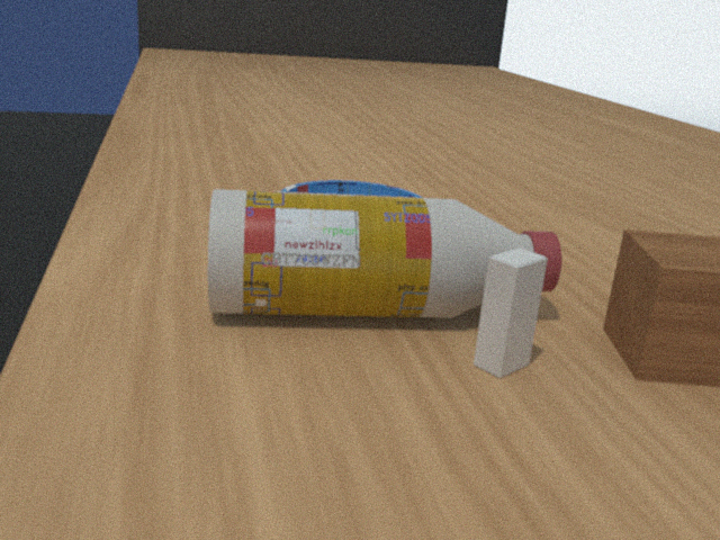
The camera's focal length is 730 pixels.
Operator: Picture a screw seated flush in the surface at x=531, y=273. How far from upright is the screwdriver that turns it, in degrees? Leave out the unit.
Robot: 90
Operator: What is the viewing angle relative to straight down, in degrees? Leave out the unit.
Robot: 69
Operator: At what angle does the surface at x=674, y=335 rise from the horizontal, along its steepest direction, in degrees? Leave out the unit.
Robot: 90
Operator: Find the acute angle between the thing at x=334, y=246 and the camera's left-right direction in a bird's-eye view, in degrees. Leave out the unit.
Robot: 6
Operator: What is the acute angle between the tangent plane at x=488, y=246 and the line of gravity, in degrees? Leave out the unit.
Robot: 31
